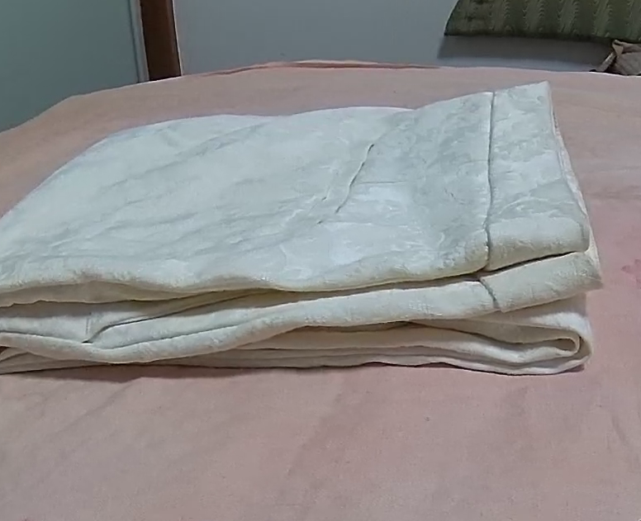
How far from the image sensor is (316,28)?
1.49 meters

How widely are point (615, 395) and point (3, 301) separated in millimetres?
244

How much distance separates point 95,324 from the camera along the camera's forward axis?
23.6 cm

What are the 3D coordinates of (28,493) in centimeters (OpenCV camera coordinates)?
(-10.6, 7.4, 19.0)

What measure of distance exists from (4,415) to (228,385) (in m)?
0.10

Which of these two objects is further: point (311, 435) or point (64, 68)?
point (64, 68)

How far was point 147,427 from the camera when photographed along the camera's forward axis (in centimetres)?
21.3

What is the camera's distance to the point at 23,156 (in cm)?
55.6

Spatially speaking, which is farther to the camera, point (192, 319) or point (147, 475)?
point (192, 319)

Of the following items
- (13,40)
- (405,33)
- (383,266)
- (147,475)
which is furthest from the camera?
(405,33)

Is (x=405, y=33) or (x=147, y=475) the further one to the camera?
(x=405, y=33)

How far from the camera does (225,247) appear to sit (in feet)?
0.80

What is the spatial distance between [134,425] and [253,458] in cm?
5.1

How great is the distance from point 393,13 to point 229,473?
140.0 cm

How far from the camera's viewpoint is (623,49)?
117.7 cm

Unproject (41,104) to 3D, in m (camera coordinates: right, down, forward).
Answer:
(-0.611, -0.361, 1.229)

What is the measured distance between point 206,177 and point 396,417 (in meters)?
0.20

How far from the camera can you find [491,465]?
178mm

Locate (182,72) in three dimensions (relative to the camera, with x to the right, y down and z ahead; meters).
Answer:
(-0.393, -0.530, 1.643)

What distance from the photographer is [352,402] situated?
8.38 inches

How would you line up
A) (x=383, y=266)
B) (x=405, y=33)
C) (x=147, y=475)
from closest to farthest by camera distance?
(x=147, y=475) → (x=383, y=266) → (x=405, y=33)

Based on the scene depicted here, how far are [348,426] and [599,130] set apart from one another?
0.38 meters

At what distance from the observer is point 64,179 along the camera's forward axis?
36.8 centimetres
